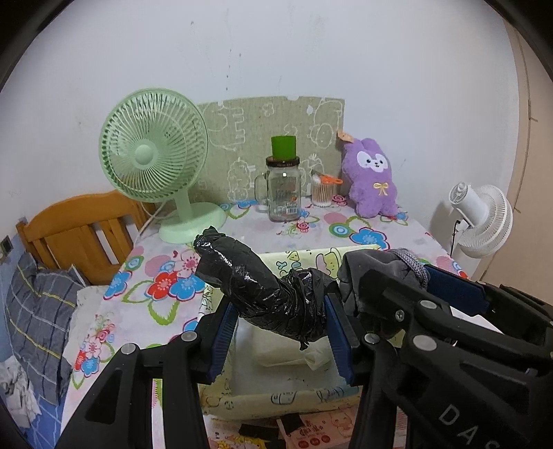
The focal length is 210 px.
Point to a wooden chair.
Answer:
(79,234)

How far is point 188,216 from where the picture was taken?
0.461 meters

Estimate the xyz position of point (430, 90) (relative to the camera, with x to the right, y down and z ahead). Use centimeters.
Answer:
(48.7, -48.4, 41.6)

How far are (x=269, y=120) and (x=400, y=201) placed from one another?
0.501m

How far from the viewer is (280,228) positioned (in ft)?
1.500

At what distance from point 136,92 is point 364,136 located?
1.826 feet

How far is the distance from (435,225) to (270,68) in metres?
0.833

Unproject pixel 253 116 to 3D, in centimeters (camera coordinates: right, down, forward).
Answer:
(-6.2, -31.1, 46.3)

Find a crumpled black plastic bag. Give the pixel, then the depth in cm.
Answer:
(255, 286), 9.9 cm

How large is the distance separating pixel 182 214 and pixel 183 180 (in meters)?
0.131

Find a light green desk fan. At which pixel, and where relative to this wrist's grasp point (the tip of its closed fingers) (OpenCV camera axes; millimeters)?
[156,166], offset (-202, -159, 162)

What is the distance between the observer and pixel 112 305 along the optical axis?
278 mm

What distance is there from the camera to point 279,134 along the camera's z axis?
1.630 ft

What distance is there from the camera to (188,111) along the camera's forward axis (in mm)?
270

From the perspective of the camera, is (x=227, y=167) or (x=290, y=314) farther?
(x=227, y=167)

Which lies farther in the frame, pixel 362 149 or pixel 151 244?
pixel 362 149

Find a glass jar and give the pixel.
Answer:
[283, 193]

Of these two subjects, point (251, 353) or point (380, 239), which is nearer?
point (251, 353)

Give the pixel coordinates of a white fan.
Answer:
[484,221]

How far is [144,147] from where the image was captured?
264mm

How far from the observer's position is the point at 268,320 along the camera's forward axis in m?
0.101

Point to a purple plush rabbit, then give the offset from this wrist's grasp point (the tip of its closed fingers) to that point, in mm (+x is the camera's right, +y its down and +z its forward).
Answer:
(373, 179), offset (226, -181, 325)

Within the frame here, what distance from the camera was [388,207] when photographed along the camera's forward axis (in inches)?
18.44
